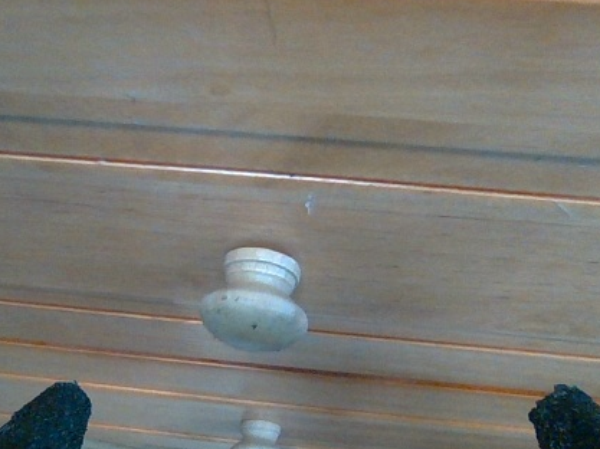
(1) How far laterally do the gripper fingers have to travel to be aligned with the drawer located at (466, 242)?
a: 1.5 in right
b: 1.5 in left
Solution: a: 1.5 in right
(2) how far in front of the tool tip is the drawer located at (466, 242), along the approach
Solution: 1.2 in.
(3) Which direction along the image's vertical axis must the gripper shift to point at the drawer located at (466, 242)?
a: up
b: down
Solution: a: up
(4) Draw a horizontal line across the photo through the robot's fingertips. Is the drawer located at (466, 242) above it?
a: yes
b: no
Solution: a: yes
